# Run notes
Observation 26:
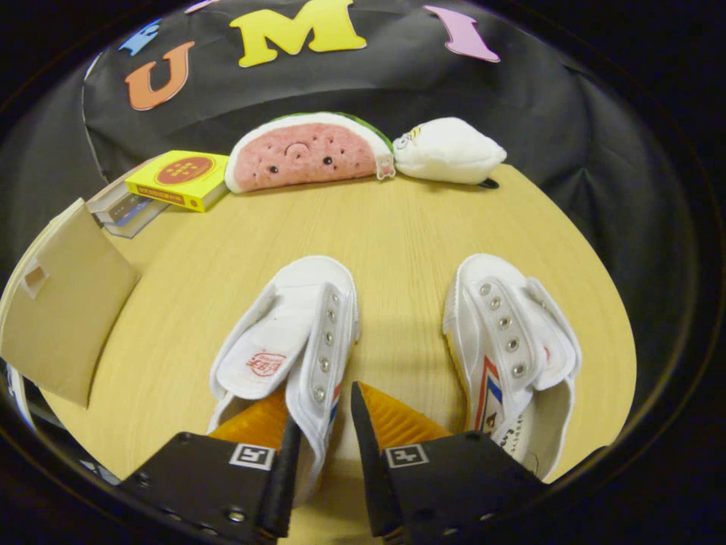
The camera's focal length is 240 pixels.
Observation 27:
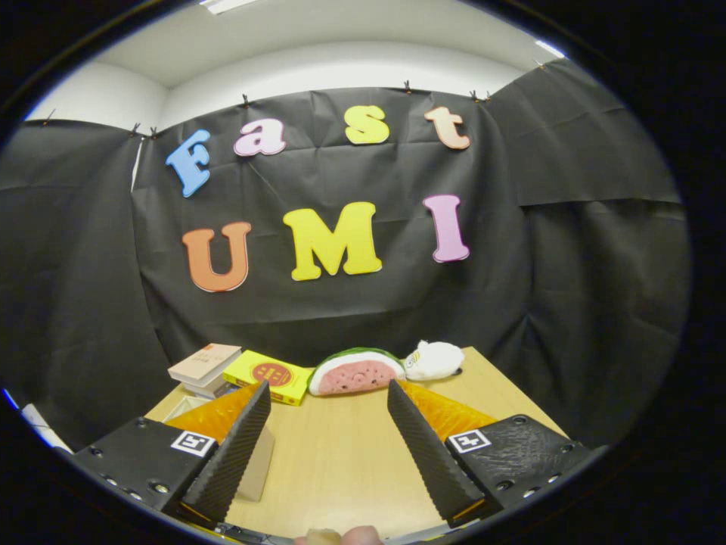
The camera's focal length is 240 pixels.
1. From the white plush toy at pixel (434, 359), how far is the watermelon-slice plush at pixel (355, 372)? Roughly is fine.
24 cm
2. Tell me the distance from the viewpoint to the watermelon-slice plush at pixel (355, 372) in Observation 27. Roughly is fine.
64 cm
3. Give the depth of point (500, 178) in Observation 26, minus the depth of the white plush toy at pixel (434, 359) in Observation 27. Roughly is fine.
-23 cm
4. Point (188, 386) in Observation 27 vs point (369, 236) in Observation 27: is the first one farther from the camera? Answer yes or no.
No
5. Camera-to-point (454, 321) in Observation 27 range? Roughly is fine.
98 cm
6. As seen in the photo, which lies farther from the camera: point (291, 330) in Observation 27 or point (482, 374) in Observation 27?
Point (291, 330) in Observation 27
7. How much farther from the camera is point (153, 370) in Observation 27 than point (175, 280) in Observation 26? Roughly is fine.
48 cm
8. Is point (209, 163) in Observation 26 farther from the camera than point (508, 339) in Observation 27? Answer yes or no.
No
